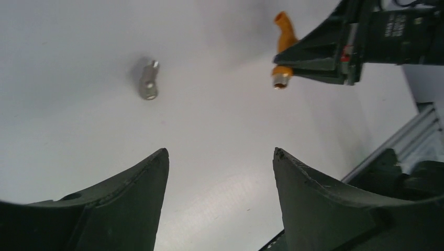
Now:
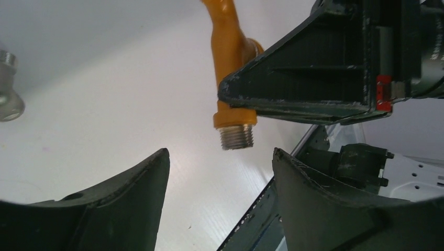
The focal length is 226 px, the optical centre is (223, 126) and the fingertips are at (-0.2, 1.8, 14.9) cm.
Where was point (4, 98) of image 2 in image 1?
[152, 84]
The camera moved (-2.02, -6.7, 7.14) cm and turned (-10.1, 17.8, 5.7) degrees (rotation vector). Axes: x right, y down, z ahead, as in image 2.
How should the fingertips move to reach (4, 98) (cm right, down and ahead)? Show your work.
In image 1: (152, 84)
Lens distortion: small
Corrected for the turn = (152, 84) rotated by (10.1, -17.8, -5.7) degrees = (49, 42)
Parallax in y = 42 - 98 = -56 px
Pixels from centre = 42 - 126 = -84 px
Depth = (focal length * move down - pixels from centre * move ahead) / parallax = (226 * (-6.7) - (-84) * 7.14) / (-56) = (-1514.2 - (-599.76)) / (-56) = -914.44 / (-56) = 16.3 cm
Right of the camera = (x - centre x) * depth / focal length = (4 - 223) * 16.3 / 226 = -15.8 cm
Down from the camera = (y - centre y) * depth / focal length = (98 - 126) * 16.3 / 226 = -2.0 cm
Offset = (right, down, depth) - fingertips = (-15.8, -2.0, 16.3) - (-0.2, 1.8, 14.9) = (-15.6, -3.8, 1.4) cm
Would closing now pinch that exact spot? no
